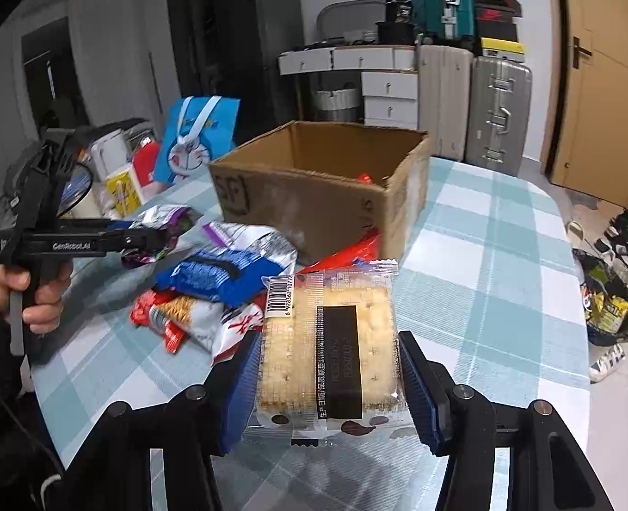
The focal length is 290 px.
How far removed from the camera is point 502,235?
30.2cm

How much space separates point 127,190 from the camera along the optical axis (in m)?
0.601

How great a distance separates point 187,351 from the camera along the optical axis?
22.4 centimetres

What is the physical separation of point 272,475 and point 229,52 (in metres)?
2.685

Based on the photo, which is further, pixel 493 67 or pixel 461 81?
pixel 461 81

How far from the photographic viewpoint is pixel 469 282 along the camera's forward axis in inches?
9.86

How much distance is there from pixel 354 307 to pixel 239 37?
2523 mm

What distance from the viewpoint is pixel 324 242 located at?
0.838 ft

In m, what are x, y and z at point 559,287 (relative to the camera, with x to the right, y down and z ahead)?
(0.267, 0.031, 0.222)

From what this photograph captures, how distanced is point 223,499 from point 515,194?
1.780 ft

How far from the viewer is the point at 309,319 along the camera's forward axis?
113 millimetres

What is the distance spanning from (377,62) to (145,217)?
174.6 centimetres

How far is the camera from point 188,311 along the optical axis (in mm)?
203

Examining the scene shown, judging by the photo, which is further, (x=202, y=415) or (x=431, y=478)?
(x=431, y=478)

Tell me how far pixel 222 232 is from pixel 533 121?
7.201ft

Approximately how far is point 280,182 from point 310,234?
0.180ft

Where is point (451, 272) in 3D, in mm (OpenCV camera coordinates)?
(139, 16, 264)

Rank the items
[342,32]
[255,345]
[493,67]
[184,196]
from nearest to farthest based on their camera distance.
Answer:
[255,345]
[184,196]
[493,67]
[342,32]

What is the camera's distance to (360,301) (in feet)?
0.379

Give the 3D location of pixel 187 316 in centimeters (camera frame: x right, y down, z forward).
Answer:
(-9.9, 4.6, 20.2)

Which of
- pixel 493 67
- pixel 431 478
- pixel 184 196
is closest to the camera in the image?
pixel 431 478

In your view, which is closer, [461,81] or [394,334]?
[394,334]

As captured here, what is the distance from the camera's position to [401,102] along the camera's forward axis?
1506 millimetres
